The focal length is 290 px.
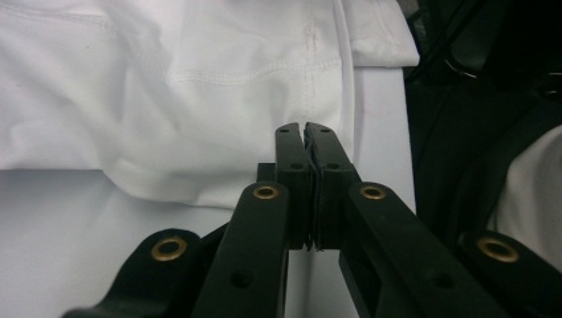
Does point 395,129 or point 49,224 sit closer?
point 49,224

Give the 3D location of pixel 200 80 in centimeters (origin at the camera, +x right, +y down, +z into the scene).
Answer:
(-3.2, -3.1, 11.4)

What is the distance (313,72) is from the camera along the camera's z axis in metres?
0.115

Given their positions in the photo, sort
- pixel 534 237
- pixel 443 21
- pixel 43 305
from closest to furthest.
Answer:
pixel 43 305 → pixel 534 237 → pixel 443 21

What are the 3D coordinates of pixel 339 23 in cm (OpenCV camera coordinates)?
(2.6, -6.1, 12.8)

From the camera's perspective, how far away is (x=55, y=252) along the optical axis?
94 millimetres

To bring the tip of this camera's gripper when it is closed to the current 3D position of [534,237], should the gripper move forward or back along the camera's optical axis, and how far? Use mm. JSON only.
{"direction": "forward", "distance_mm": 42}

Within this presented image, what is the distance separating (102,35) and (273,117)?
8.3 cm

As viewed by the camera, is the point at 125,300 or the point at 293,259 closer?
the point at 125,300

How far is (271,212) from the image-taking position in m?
0.067

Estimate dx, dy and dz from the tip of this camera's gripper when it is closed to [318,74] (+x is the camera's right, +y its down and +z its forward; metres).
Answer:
(0.005, -0.035, 0.003)

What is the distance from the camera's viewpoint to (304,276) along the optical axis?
0.095 m

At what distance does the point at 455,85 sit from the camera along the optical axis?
26.6cm

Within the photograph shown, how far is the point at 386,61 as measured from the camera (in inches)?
5.34

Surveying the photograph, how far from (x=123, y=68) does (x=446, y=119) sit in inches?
9.02

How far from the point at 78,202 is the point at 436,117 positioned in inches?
9.69

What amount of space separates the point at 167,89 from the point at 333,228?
0.264ft

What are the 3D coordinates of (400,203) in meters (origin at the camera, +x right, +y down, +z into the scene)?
(0.030, 0.011, 0.072)

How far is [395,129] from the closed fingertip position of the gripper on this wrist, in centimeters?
4.2

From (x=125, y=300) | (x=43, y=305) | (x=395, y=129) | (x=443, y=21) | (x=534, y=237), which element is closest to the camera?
(x=125, y=300)

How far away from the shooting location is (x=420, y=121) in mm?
238

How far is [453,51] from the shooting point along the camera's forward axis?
57.9 centimetres

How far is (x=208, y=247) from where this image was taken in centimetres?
6.4

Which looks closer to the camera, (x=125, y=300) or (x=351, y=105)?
(x=125, y=300)

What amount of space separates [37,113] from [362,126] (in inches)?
4.69

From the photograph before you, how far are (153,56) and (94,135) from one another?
43mm

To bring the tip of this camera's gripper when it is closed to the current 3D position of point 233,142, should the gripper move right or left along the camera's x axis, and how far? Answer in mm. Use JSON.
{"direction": "left", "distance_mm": 27}
